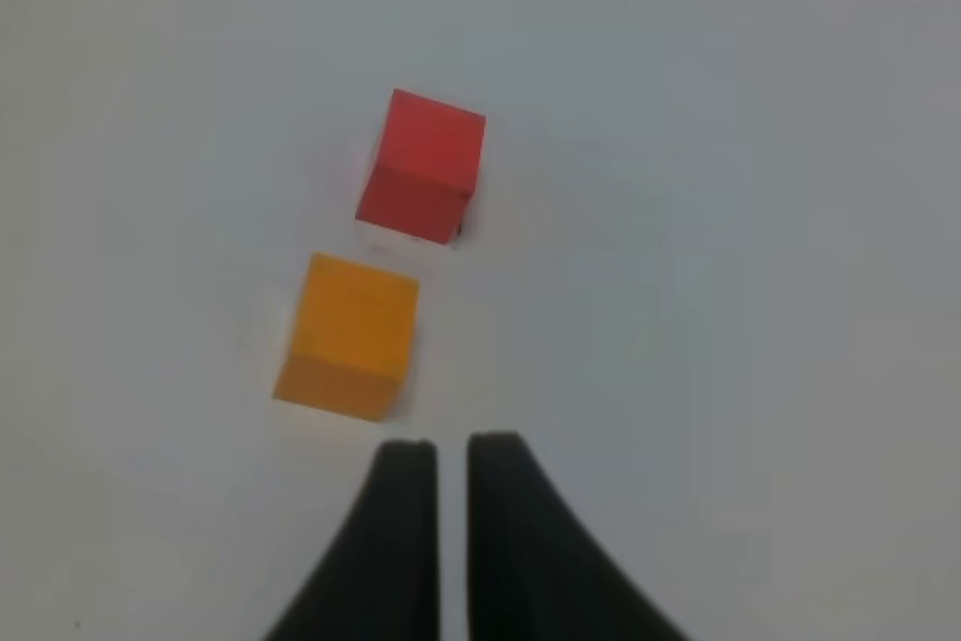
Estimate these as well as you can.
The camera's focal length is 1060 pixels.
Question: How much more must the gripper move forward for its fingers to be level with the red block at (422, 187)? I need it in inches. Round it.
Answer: 11 inches

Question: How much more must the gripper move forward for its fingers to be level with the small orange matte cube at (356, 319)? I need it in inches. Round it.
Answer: 9 inches

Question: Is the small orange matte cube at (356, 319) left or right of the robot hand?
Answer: left

